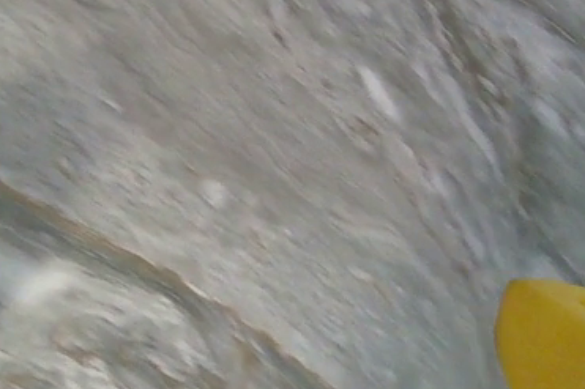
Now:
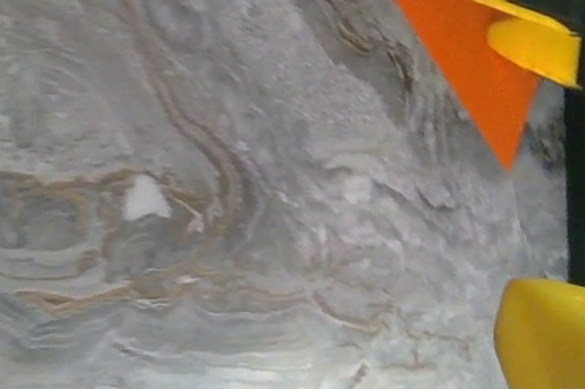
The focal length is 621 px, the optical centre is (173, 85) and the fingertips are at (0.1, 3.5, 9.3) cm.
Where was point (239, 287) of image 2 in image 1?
out of view
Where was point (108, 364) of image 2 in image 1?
out of view
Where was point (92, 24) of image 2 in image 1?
[455, 313]
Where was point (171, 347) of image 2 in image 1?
out of view
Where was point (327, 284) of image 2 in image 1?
out of view
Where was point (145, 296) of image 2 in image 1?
out of view
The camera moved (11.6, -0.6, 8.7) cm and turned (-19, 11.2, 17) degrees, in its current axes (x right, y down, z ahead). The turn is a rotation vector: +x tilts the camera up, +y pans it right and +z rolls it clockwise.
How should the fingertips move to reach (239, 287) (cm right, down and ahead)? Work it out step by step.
Match in image 1: out of view, so can't triangulate
Depth by eye ≈ 26.4 cm
Right of the camera = (x - centre x) × depth / focal length = (239 - 173) × 26.4 / 621 = 2.8 cm
Down from the camera = (y - centre y) × depth / focal length = (287 - 85) × 26.4 / 621 = 8.6 cm
From the fingertips = (right, down, depth) - fingertips = (2.8, 8.6, 26.4) - (0.1, 3.5, 9.3) = (2.7, 5.1, 17.1) cm
Between the fingers? no
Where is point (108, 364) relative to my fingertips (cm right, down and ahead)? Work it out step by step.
Match in image 1: out of view, so can't triangulate
Depth by eye ≈ 22.1 cm
Right of the camera = (x - centre x) × depth / focal length = (108 - 173) × 22.1 / 621 = -2.3 cm
Down from the camera = (y - centre y) × depth / focal length = (364 - 85) × 22.1 / 621 = 9.9 cm
From the fingertips = (right, down, depth) - fingertips = (-2.3, 9.9, 22.1) - (0.1, 3.5, 9.3) = (-2.4, 6.4, 12.8) cm
Between the fingers? no
